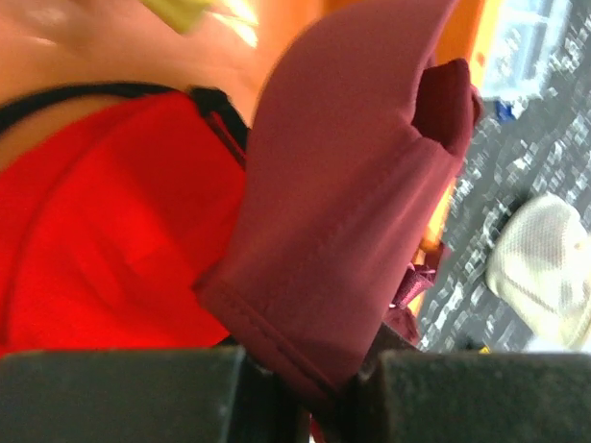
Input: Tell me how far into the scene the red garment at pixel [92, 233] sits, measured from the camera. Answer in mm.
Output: Maybe 190 mm.
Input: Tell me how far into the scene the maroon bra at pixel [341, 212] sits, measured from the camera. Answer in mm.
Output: Maybe 69 mm.
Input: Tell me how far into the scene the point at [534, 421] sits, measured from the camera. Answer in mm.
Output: Maybe 29 mm.
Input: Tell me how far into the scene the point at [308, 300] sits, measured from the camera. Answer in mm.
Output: Maybe 67 mm.
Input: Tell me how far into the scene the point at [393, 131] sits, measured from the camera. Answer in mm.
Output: Maybe 73 mm.
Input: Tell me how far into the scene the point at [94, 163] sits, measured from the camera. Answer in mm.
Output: Maybe 189 mm.
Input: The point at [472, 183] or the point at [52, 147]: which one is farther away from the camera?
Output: The point at [472, 183] is further.
